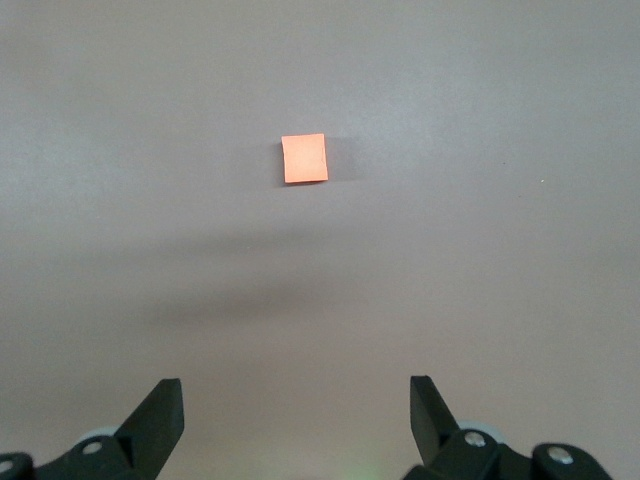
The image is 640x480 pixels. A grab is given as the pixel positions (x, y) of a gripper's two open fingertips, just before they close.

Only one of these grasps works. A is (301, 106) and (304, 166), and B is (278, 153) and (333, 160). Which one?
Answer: B

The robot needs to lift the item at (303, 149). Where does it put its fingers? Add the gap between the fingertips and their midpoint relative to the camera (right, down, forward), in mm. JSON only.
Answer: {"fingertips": [[279, 161], [332, 156]], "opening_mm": 78, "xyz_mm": [-25, -122, 573]}

